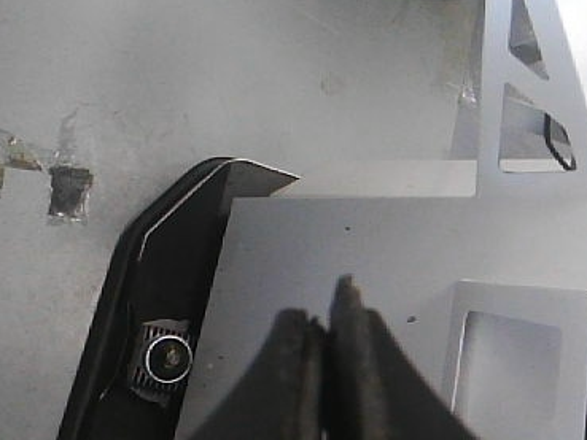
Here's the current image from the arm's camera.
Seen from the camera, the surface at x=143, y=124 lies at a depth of 1079 mm.
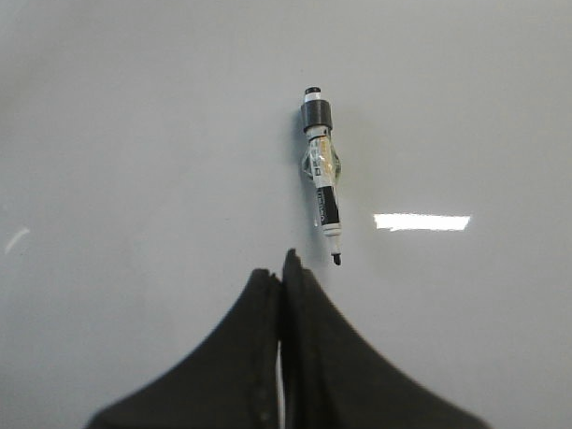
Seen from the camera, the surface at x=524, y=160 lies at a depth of 371 mm.
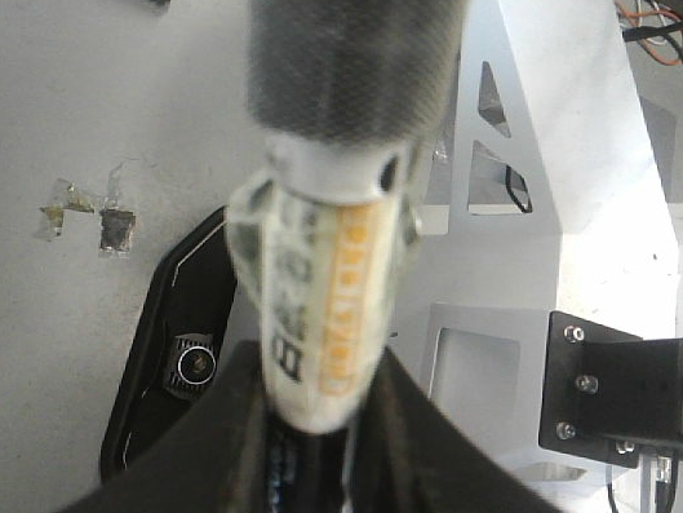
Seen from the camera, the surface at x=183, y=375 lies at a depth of 851 mm.
